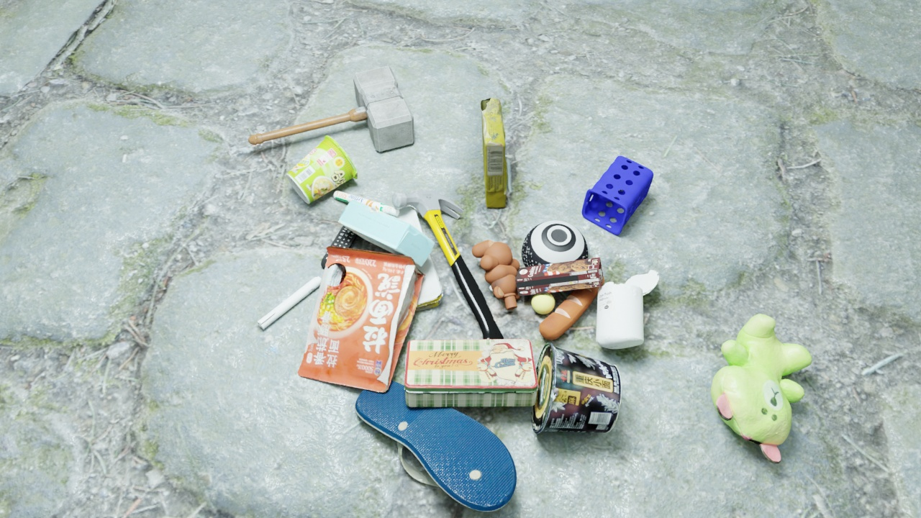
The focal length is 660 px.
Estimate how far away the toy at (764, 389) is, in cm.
103.5
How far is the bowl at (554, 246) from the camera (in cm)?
118.5
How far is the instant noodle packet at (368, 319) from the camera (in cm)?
109.4
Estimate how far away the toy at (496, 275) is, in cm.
115.7
